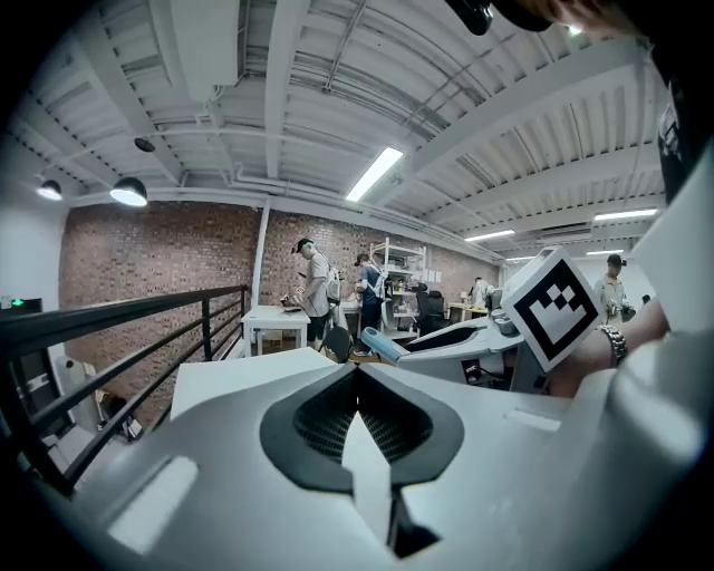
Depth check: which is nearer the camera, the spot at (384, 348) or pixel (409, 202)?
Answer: spot at (384, 348)
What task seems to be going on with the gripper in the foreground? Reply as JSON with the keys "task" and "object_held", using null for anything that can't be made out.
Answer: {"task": null, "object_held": null}
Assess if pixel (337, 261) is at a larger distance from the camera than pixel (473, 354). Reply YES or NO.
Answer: YES
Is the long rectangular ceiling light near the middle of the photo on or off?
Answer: On
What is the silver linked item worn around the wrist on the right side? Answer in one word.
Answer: Watch
